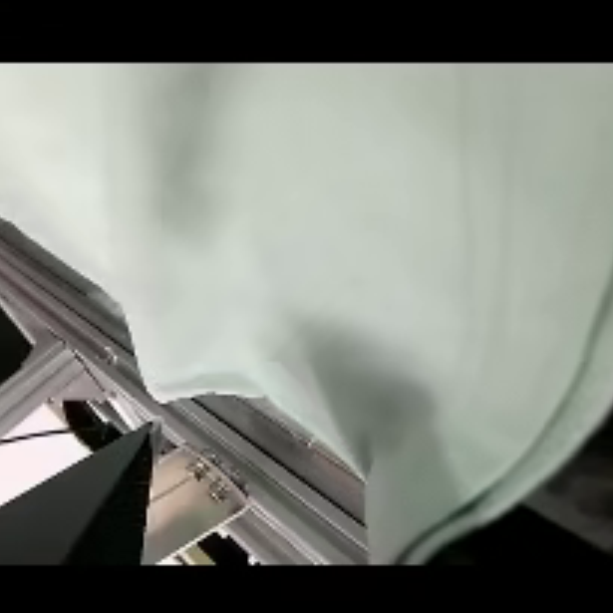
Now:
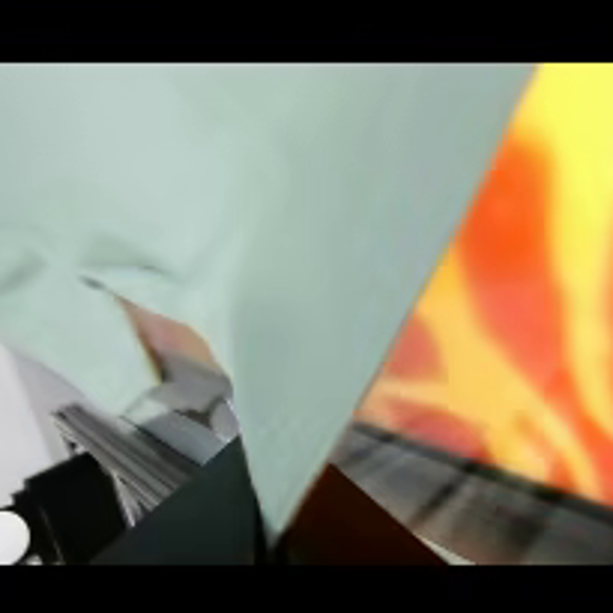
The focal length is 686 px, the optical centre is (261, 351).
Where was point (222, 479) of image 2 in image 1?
on the gripper
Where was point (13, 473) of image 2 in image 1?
out of view
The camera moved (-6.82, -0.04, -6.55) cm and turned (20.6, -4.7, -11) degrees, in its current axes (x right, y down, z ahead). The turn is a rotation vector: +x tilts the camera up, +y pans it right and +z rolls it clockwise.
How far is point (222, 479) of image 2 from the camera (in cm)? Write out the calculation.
Same point in image 1: it moves with the camera, so can't triangulate
Depth ≈ 15.5 cm
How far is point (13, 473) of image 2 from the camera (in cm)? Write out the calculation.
Same point in image 1: out of view, so can't triangulate
Depth ≈ 117.1 cm
